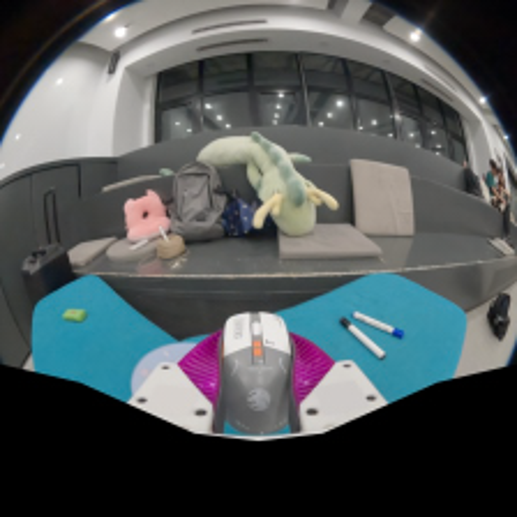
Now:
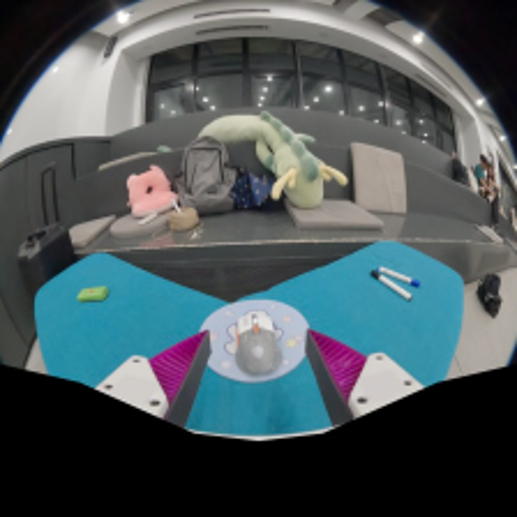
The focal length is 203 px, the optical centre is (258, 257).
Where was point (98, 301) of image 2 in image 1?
[77, 322]
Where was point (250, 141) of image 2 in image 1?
[241, 165]
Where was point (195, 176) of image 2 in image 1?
[183, 203]
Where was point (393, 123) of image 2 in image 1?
[405, 136]
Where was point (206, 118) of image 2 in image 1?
[204, 141]
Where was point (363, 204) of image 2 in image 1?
[364, 227]
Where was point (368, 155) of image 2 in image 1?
[369, 173]
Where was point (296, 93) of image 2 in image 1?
[303, 109]
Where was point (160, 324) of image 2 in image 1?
[114, 352]
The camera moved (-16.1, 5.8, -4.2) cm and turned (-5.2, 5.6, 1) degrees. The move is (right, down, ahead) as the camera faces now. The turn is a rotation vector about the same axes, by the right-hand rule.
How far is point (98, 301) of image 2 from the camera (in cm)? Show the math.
Match in image 1: (77, 322)
Lens distortion: too large to triangulate
Depth ≈ 40.3 cm
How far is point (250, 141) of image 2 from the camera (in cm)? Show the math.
Match in image 1: (241, 165)
Lens distortion: too large to triangulate
Depth ≈ 106.4 cm
